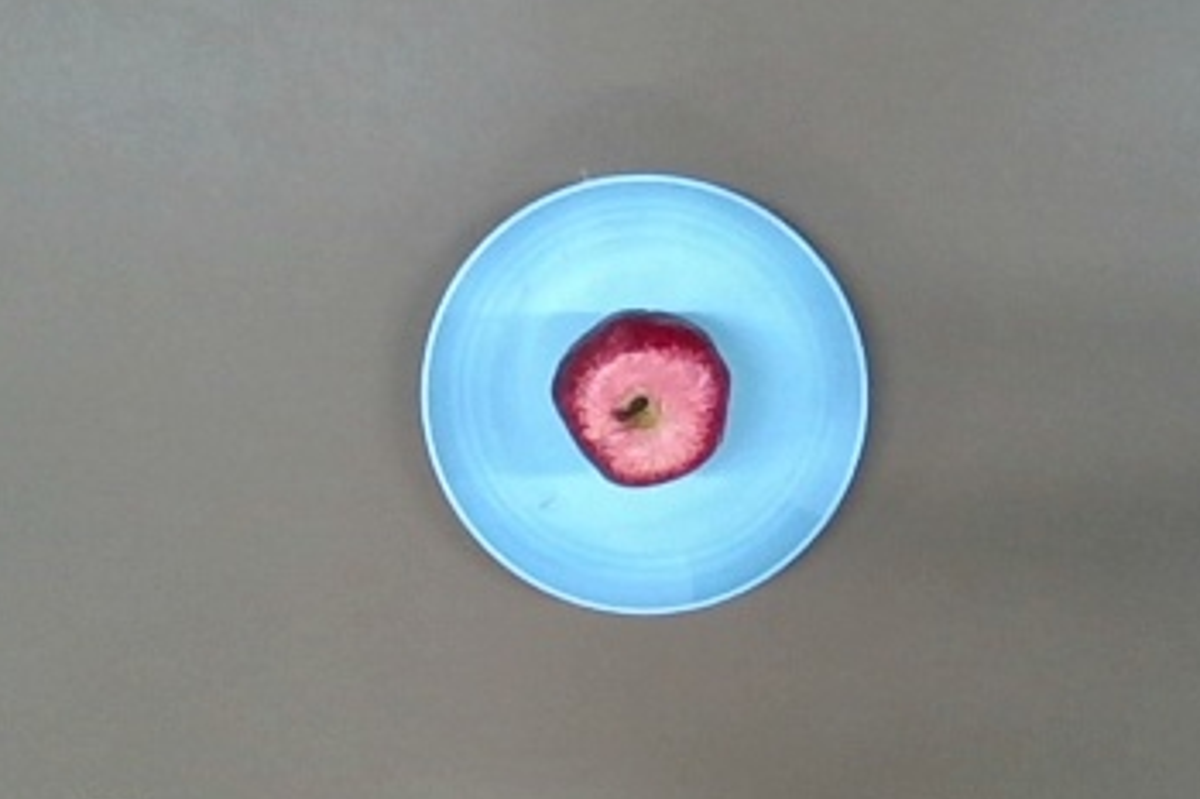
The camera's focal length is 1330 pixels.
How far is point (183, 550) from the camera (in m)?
0.635
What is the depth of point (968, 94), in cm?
59.1
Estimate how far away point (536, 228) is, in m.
0.591
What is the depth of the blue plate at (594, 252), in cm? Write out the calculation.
True size ≈ 19.8 cm
Edge pixels: (423, 394), (865, 394)
Size in pixels = 865 - 423 = 442 px
Distance = focal length · true size / size in pixels = 1330 · 19.8 / 442 = 59.6 cm
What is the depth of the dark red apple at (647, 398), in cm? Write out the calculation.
True size ≈ 7.1 cm
Edge pixels: (598, 323), (695, 469)
Size in pixels = √((695 - 598)² + (469 - 323)²) = 175 px
Distance = focal length · true size / size in pixels = 1330 · 7.1 / 175 = 54.0 cm
